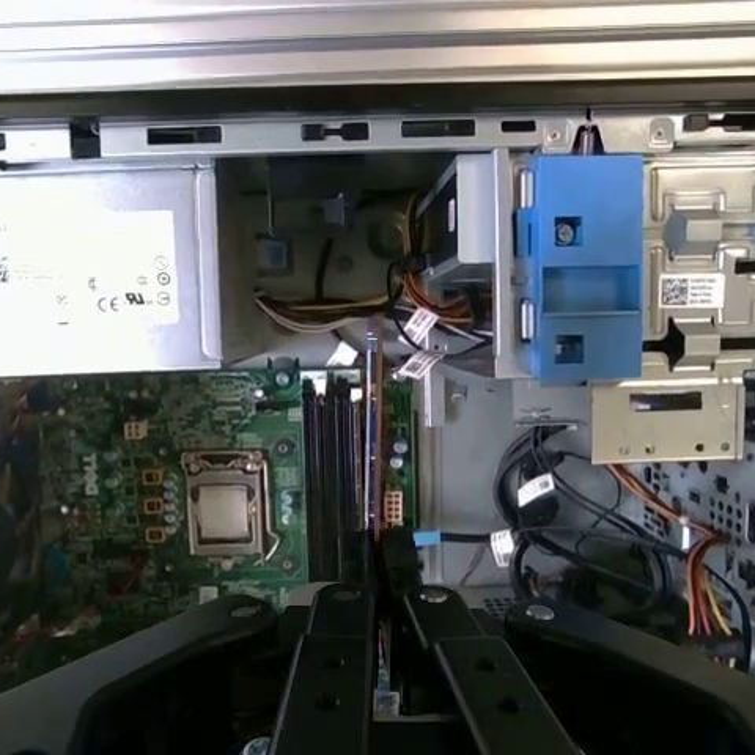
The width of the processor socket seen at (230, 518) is 5.2 cm.
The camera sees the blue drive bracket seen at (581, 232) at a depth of 22.8 cm.
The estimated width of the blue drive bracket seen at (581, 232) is 4.4 cm.
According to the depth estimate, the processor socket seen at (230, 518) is 38.8 cm from the camera.
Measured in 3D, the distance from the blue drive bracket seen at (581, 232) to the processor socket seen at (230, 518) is 26.2 cm.
